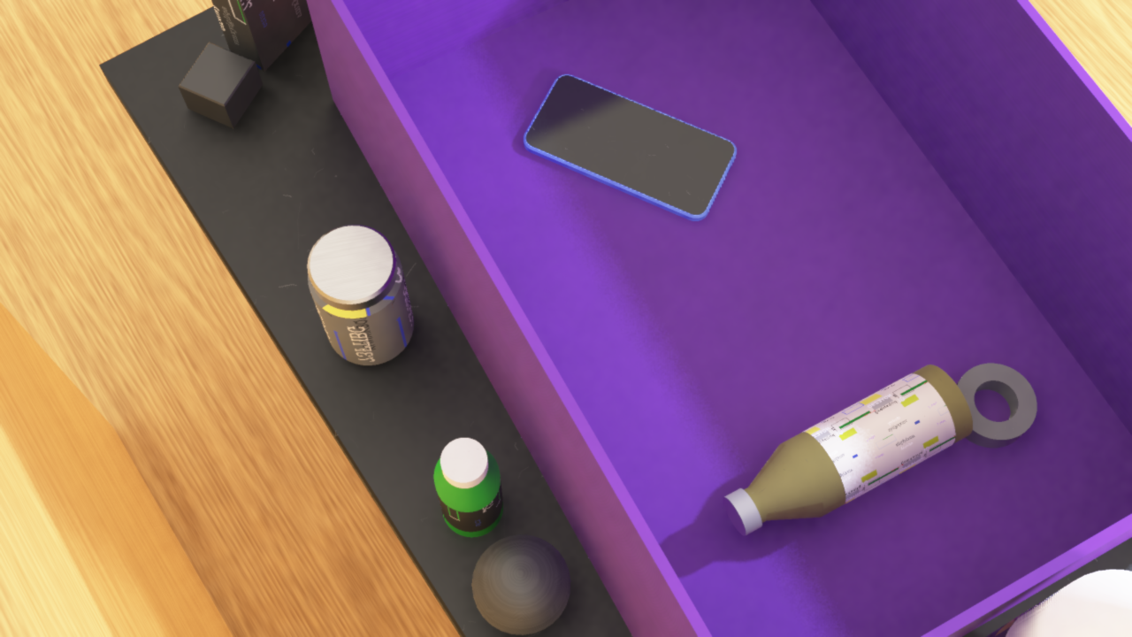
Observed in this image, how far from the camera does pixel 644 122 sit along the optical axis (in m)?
1.10

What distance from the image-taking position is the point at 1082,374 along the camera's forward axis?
1.03m

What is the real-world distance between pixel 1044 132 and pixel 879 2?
0.19m

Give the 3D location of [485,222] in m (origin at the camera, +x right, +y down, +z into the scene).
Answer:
(-0.063, -0.075, 1.075)

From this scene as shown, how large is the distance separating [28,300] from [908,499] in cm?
120.9

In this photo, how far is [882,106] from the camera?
112.0cm

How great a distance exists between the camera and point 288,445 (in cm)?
167.8

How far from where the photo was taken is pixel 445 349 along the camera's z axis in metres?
1.04

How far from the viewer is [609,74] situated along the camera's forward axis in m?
1.13

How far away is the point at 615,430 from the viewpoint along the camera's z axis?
1008 mm

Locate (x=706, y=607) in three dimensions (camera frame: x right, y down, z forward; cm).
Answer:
(9.7, 20.1, 95.8)

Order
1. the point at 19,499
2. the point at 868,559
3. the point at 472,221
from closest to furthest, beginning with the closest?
the point at 19,499
the point at 868,559
the point at 472,221

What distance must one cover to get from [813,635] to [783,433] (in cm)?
14.6

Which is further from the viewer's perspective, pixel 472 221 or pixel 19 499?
pixel 472 221

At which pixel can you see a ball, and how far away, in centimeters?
(521,584), 90.0 centimeters

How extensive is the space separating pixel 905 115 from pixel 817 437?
0.992 ft

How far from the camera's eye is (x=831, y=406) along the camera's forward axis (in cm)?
101.8

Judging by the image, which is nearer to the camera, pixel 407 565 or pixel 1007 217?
pixel 1007 217
